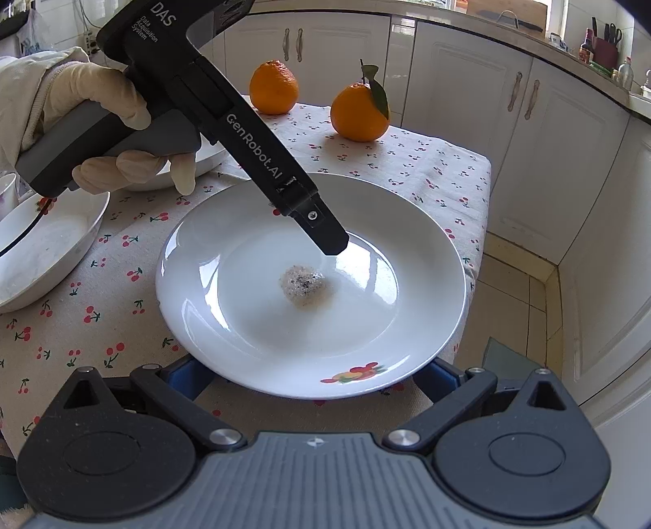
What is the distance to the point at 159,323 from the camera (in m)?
0.169

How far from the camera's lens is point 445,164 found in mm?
356

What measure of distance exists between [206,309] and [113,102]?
121 mm

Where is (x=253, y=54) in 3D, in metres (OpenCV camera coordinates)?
(-0.264, -0.955, 1.006)

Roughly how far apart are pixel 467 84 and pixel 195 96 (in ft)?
3.235

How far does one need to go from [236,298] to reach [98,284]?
123mm

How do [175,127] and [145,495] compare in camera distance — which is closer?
[145,495]

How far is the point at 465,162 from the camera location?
1.214 feet

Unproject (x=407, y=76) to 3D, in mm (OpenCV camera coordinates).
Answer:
(306, -678, 815)

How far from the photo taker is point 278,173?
123 millimetres

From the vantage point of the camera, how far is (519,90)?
0.637m

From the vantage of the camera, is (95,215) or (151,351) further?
(95,215)

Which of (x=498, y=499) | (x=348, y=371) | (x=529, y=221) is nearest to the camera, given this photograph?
(x=498, y=499)

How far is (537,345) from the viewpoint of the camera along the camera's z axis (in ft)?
2.596

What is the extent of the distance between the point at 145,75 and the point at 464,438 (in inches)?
7.43

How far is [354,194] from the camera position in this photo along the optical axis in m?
0.200

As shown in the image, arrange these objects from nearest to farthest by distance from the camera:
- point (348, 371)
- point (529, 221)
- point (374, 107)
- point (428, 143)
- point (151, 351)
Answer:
point (348, 371)
point (151, 351)
point (374, 107)
point (428, 143)
point (529, 221)

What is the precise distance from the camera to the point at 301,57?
3.079 ft

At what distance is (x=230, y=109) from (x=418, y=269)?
0.130 meters

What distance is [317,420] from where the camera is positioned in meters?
0.136

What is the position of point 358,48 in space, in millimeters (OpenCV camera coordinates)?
(147, -801, 820)

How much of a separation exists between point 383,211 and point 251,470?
0.175m

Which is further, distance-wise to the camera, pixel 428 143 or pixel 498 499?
pixel 428 143
